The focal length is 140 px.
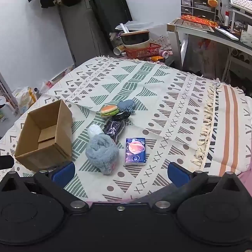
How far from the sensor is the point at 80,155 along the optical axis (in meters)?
0.394

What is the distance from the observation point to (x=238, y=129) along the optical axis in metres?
0.360

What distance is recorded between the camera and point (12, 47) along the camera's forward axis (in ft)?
3.040

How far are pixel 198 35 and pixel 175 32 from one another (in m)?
0.103

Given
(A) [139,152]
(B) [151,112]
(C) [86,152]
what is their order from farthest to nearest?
(B) [151,112]
(A) [139,152]
(C) [86,152]

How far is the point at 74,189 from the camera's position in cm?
32.4

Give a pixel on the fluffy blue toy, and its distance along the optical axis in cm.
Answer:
(102, 153), 32.3 cm

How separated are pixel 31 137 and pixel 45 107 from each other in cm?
11.5

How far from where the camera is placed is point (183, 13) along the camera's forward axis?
24.25 inches

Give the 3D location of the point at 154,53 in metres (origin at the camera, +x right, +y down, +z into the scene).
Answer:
(0.163, -0.413, 0.742)

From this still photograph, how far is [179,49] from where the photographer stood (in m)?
0.669

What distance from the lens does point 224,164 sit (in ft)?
1.003

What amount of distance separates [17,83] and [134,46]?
1.255 metres

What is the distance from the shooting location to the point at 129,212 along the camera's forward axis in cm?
5.2

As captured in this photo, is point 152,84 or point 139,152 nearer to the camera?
point 139,152

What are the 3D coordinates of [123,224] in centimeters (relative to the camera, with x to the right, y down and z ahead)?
(-0.1, 3.7, 4.5)

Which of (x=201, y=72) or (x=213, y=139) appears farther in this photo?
(x=201, y=72)

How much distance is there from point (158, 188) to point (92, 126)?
0.783 feet
